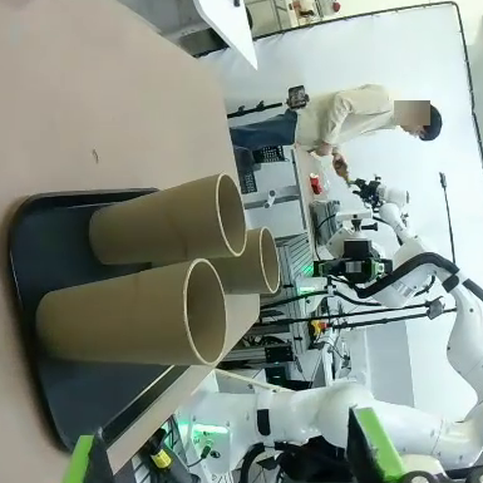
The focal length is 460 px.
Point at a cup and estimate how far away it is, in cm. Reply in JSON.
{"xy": [192, 220], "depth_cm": 42.5}
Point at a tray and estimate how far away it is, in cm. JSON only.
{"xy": [85, 395], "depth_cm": 42.3}
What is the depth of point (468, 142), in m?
3.08
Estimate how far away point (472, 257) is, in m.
3.28
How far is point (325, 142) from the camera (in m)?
2.25
